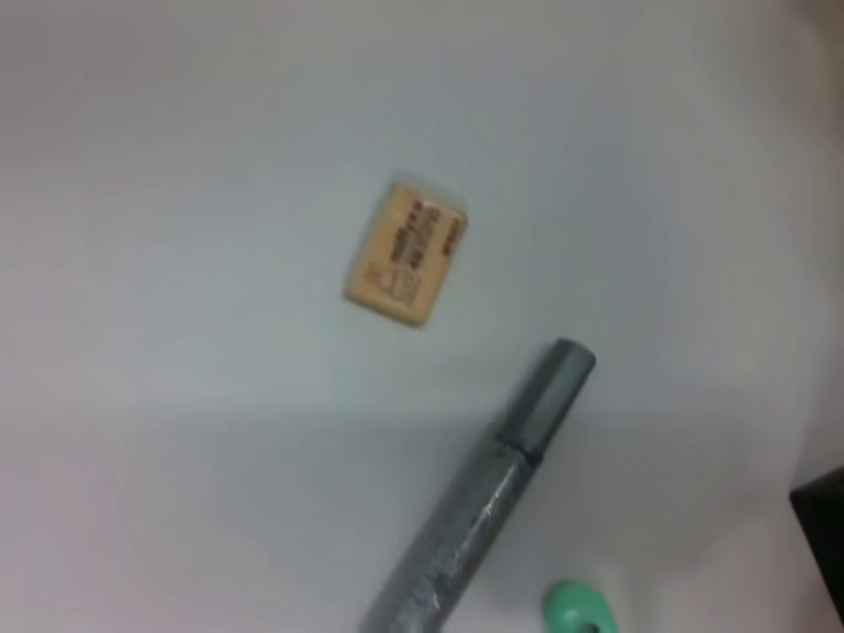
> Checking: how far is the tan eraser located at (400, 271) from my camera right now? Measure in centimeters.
20.1 centimeters
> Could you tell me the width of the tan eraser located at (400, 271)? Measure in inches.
0.9 inches
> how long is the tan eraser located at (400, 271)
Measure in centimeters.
3.2 centimeters
